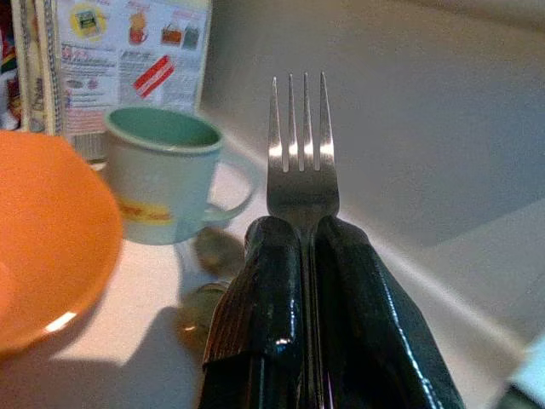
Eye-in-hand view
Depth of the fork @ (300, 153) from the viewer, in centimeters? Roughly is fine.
13 centimeters or so.
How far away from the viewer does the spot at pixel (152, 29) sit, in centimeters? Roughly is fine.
Close to 29 centimeters.
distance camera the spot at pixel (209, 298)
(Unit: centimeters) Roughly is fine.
About 22 centimeters.
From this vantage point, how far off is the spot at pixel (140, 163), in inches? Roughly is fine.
It's about 9 inches away.
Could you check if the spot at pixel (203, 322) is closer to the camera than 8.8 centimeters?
No
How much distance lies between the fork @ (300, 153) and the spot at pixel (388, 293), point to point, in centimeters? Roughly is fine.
I get 7 centimeters.
